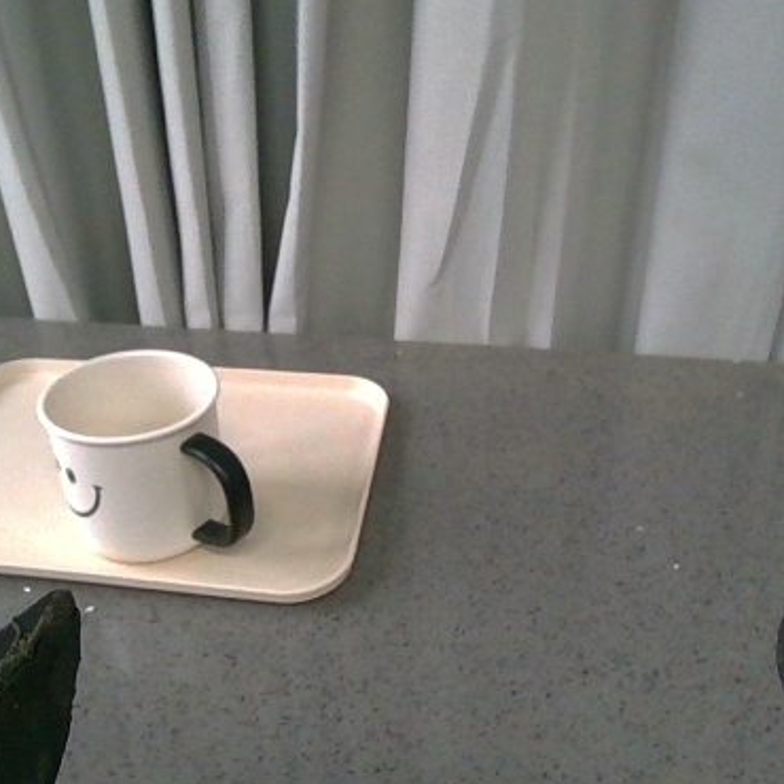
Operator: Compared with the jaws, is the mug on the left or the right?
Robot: Left, that's it.
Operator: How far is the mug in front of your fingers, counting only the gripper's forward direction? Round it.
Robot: 0.27m along the approach axis.
